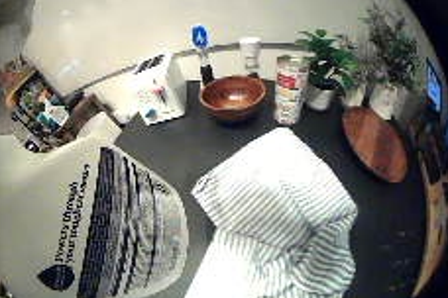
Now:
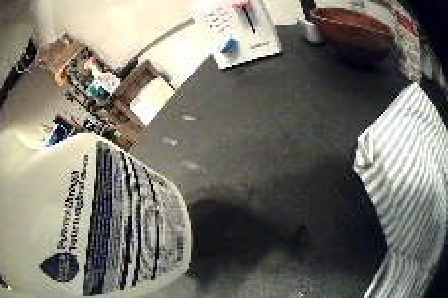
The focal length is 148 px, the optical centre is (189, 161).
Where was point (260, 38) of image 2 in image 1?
[169, 107]
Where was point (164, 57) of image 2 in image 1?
[107, 93]
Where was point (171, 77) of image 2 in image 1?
[114, 109]
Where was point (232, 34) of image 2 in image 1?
[152, 105]
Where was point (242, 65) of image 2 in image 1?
[159, 124]
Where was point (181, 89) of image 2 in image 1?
[120, 136]
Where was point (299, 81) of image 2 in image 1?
[187, 140]
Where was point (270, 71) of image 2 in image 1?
[174, 131]
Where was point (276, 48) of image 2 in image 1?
[180, 112]
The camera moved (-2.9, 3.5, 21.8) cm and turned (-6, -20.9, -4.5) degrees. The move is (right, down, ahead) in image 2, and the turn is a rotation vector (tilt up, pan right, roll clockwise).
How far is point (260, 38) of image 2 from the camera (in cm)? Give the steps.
Same point in image 1: (169, 107)
Lens distortion: too large to triangulate
Estimated depth ≈ 24.0 cm
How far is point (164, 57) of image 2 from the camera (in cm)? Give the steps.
Same point in image 1: (107, 93)
Lens distortion: too large to triangulate
Estimated depth ≈ 92.6 cm
